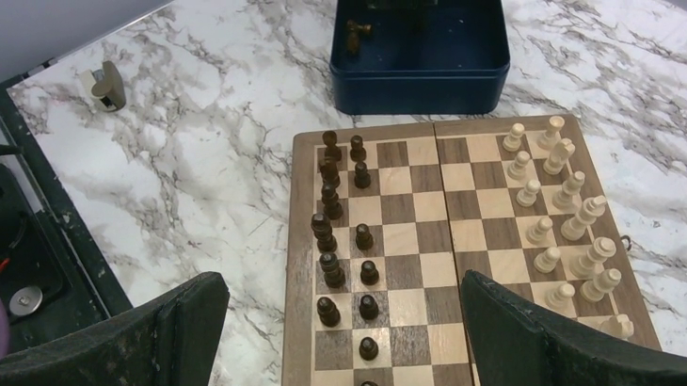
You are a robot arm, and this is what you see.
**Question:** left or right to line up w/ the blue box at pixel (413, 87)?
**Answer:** Right

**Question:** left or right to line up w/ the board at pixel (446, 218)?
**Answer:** Right

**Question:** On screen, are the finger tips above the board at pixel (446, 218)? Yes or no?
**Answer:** No

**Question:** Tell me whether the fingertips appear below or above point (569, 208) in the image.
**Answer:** Below

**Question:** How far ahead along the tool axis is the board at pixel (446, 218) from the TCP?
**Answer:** Roughly 16 cm

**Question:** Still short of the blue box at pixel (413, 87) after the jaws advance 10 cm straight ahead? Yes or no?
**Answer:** Yes

